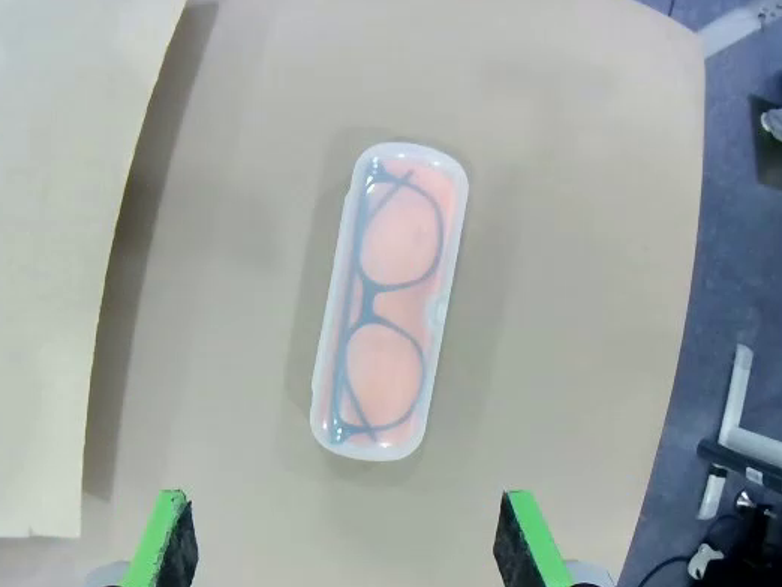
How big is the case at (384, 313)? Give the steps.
Physical span ≈ 17.8 cm
Edges: (358, 460), (416, 143)
Span in pixels = sqrt((416 - 358)^2 + (460 - 143)^2) = 322 px
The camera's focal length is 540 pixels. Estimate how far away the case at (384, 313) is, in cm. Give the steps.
Depth = focal length * physical span / span in pixels = 540 * 17.8 / 322 = 29.9 cm
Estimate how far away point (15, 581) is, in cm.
28.1
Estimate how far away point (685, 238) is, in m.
0.308
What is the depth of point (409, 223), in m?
0.287
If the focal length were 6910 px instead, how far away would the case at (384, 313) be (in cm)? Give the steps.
Depth = focal length * physical span / span in pixels = 6910 * 17.8 / 322 = 382.0 cm
